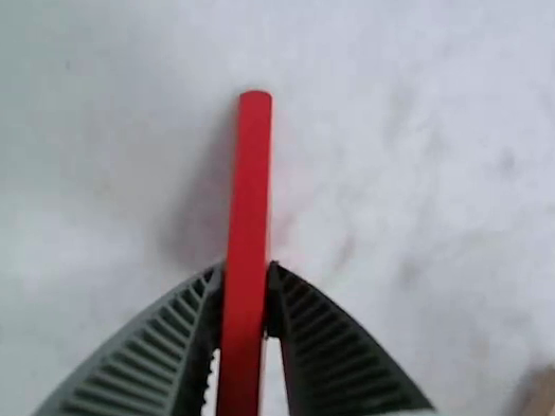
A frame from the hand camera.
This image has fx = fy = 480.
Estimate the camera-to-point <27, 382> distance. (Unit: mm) 147 mm
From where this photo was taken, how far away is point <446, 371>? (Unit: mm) 153 mm
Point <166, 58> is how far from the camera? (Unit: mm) 118 mm
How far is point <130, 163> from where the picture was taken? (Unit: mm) 126 mm
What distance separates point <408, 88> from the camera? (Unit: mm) 123 mm
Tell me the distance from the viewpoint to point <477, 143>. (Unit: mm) 128 mm
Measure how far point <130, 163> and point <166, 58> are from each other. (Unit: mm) 29 mm
